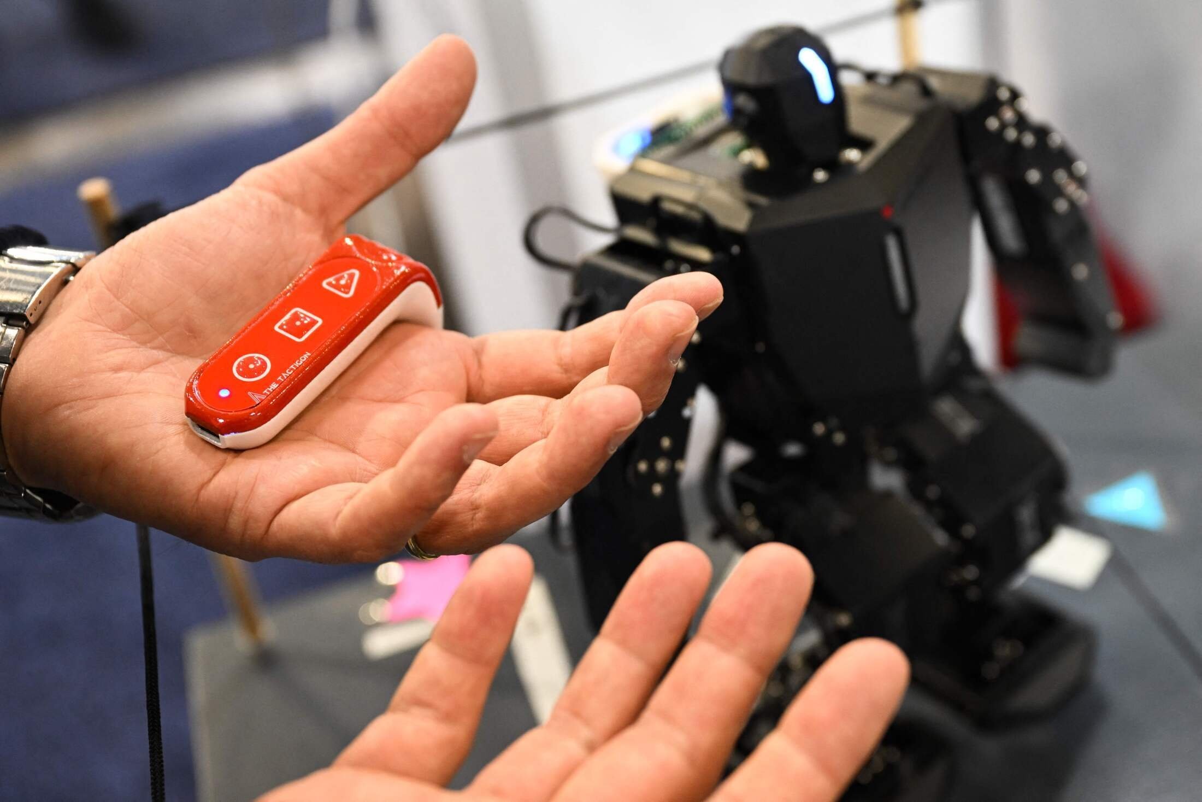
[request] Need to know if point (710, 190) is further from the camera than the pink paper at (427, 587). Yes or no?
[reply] no
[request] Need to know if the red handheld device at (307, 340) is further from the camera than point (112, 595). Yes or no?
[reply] no
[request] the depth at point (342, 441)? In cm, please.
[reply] 47.8 centimeters
